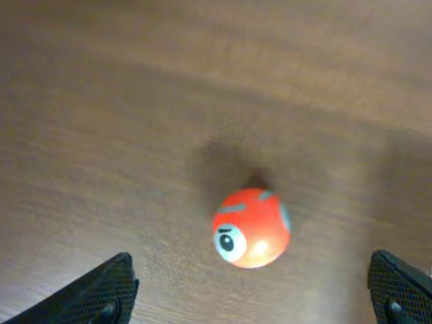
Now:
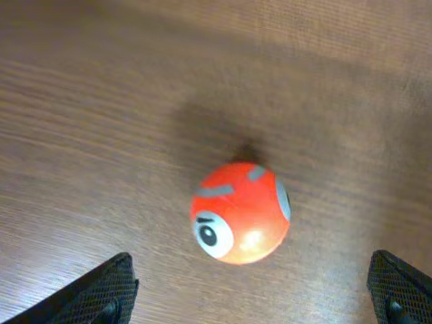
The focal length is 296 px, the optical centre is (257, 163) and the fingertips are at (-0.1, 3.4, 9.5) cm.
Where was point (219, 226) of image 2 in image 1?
[236, 234]
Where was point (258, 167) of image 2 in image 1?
[266, 191]
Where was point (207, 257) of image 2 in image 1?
[221, 268]
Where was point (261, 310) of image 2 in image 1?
[265, 316]
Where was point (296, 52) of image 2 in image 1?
[295, 104]
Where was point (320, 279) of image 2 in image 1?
[315, 289]
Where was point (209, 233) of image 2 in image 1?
[227, 240]
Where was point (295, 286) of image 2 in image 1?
[294, 295]
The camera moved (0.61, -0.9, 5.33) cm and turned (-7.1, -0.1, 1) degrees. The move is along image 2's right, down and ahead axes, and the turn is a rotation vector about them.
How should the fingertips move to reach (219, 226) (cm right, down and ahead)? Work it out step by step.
Same point in image 1: (236, 234)
Lens distortion: small
Corrected for the turn = (236, 234) rotated by (7.1, 0.1, -1) degrees = (238, 196)
Disparity in y = 196 - 226 = -30 px
Pixels from centre = 196 - 163 = 33 px
Depth = (focal length × move down - pixels from centre × move ahead) / disparity = (296 × (-0.9) - 33 × 5.33) / (-30) = (-266.4 - 175.89) / (-30) = -442.29 / (-30) = 14.7 cm
Right of the camera = (x - centre x) × depth / focal length = (219 - 257) × 14.7 / 296 = -1.9 cm
Down from the camera = (y - centre y) × depth / focal length = (226 - 163) × 14.7 / 296 = 3.1 cm
From the fingertips = (right, down, depth) - fingertips = (-1.9, 3.1, 14.7) - (-0.1, 3.4, 9.5) = (-1.8, -0.3, 5.2) cm
Is that point where the fingertips would close? no
